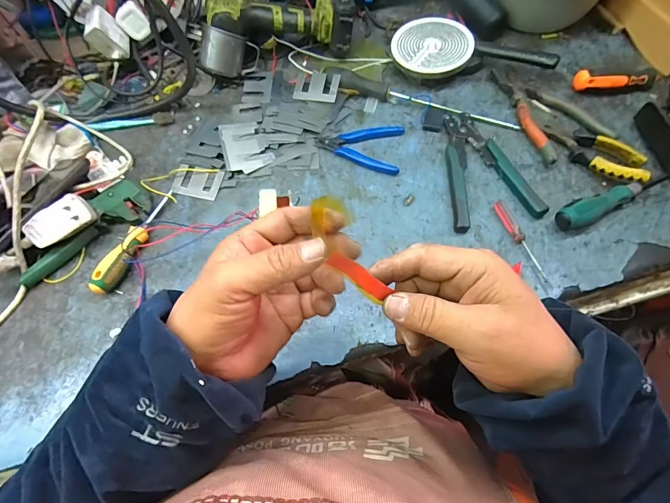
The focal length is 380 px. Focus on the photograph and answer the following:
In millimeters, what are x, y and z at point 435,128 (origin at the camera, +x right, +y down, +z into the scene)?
(144, -175, 538)

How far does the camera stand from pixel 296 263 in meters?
0.229

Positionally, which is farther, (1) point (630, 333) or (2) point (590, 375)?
(1) point (630, 333)

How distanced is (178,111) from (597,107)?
63.2cm

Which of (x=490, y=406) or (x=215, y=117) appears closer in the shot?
(x=490, y=406)

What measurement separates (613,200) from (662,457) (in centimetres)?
31.1

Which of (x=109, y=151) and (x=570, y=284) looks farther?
(x=109, y=151)

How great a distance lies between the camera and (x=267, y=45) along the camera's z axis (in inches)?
23.94

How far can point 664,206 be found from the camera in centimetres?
46.5

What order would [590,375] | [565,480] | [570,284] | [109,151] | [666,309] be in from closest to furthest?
[590,375], [565,480], [570,284], [109,151], [666,309]

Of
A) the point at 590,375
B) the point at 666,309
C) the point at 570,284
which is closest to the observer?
the point at 590,375

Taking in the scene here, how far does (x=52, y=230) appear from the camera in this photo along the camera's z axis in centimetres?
43.5

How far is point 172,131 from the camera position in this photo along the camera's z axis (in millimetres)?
574

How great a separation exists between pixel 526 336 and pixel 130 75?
67.8 centimetres

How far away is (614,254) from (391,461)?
36.2cm

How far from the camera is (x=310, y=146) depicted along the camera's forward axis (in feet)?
1.760

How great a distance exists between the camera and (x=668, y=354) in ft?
3.766

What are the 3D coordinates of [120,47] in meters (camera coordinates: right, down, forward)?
(-0.327, -0.311, 0.575)

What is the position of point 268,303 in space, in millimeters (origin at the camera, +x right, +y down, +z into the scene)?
(-50, 39, 285)

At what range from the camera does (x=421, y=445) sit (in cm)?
30.8

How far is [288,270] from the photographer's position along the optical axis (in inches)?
9.00

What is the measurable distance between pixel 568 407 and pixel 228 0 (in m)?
0.643

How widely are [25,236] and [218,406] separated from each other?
36.9cm
